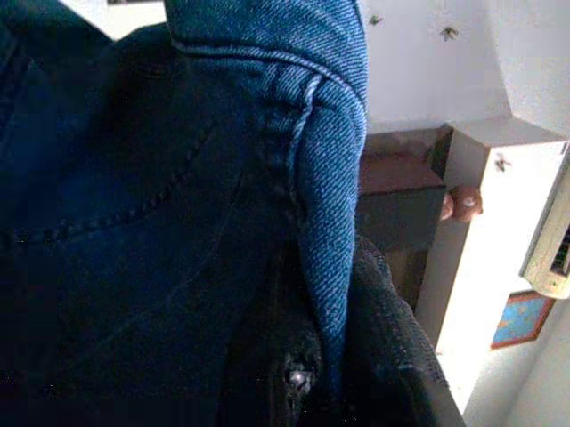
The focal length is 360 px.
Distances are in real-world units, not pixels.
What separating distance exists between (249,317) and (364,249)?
2.8cm

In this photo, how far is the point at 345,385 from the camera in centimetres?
6.2

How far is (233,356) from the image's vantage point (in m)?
0.06

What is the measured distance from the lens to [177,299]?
11.0cm

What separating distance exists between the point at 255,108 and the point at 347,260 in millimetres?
36

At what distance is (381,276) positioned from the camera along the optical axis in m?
0.07

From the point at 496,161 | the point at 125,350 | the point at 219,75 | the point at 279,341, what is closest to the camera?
the point at 279,341

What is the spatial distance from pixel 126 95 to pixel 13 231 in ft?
0.23

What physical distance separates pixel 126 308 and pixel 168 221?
3.2 cm

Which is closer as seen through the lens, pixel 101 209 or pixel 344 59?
pixel 344 59

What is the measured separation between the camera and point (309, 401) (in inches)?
2.40

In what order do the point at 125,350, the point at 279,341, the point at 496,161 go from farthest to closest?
the point at 496,161, the point at 125,350, the point at 279,341

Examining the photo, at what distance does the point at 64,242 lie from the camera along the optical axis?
0.14 m

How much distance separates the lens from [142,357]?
0.349ft

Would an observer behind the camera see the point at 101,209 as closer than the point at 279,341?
No

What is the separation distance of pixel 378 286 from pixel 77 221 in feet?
0.39

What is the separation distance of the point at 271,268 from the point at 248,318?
1.1cm

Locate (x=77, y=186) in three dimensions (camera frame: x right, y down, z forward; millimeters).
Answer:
(-82, -10, 144)

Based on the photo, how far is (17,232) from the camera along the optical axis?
5.41 inches

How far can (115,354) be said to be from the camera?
0.11 m

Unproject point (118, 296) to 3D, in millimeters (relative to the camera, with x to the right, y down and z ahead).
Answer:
(-56, 29, 122)

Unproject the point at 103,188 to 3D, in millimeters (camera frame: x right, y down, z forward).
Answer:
(-71, -9, 141)
